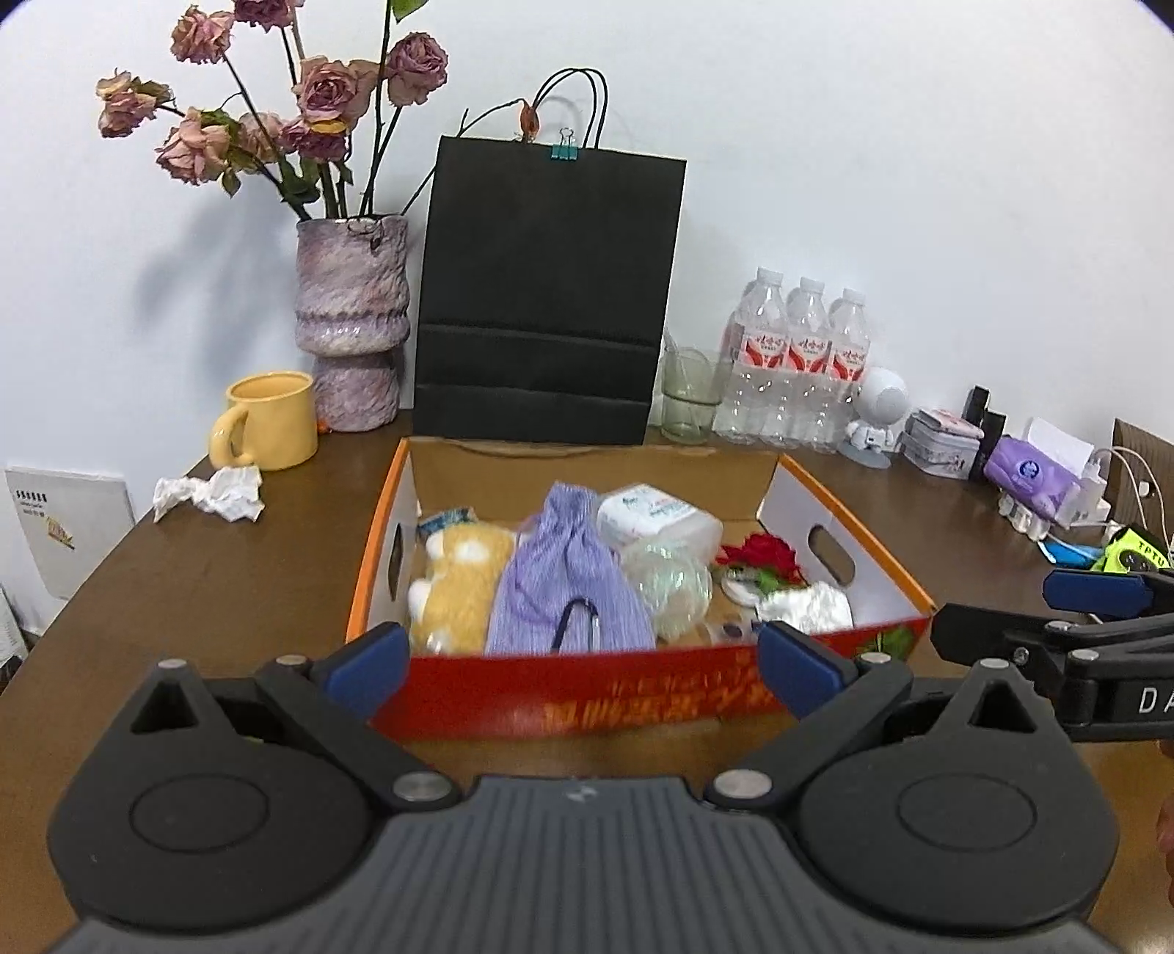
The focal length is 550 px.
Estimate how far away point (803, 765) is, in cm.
6.3
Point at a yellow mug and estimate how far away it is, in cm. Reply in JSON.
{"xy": [271, 419], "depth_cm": 46.4}
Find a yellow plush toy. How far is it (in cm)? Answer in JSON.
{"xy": [450, 607], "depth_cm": 27.8}
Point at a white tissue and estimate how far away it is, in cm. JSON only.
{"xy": [230, 494], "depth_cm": 41.2}
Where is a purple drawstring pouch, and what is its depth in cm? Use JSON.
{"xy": [560, 568], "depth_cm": 30.9}
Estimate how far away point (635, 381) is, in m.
0.572
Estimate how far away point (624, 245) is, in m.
0.511
